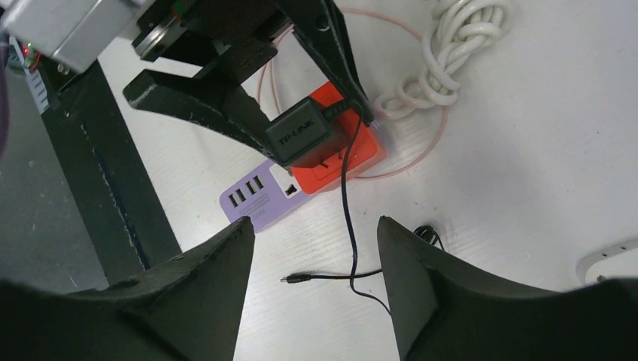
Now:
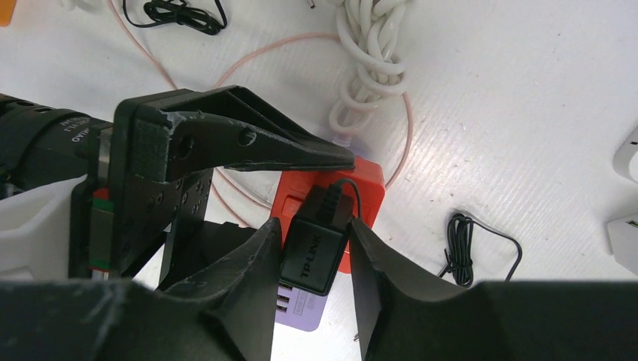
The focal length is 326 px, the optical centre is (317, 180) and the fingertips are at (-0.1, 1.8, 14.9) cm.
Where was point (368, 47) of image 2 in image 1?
[438, 54]
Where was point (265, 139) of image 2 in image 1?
[330, 38]
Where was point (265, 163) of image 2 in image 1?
[318, 55]
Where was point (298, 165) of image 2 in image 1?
[336, 81]
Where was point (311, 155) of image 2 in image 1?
[349, 83]
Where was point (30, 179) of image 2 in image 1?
out of view
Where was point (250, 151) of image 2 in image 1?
[316, 35]
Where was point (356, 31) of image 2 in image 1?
[437, 43]
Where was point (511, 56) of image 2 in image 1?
[549, 128]
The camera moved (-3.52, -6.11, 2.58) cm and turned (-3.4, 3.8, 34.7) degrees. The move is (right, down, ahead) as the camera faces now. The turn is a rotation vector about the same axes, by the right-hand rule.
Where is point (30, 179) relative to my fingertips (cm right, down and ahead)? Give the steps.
Same point in image 1: out of view, so can't triangulate
Depth by eye ≈ 13.0 cm
Right of the camera = (x - centre x) · depth / focal length = (30 - 317) · 13.0 / 326 = -11.4 cm
Down from the camera = (y - centre y) · depth / focal length = (179 - 180) · 13.0 / 326 = 0.0 cm
From the fingertips = (right, down, depth) - fingertips = (-11.4, 0.0, 13.0) - (-0.1, 1.8, 14.9) = (-11.3, -1.8, -1.9) cm
If I closed now, would that point be between the fingertips? no
